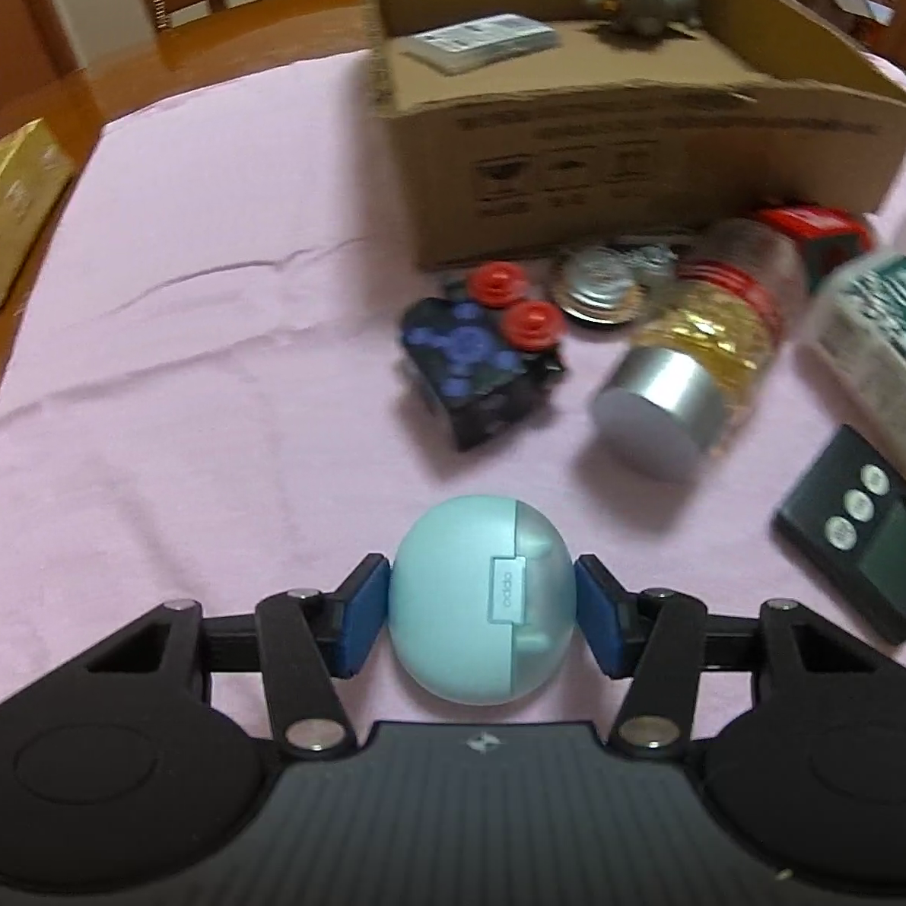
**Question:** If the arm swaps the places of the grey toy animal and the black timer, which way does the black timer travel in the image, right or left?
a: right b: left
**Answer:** b: left

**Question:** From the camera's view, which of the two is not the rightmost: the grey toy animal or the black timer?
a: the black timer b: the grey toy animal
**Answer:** b: the grey toy animal

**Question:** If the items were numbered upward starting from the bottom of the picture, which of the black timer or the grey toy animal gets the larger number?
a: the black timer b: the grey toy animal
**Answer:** b: the grey toy animal

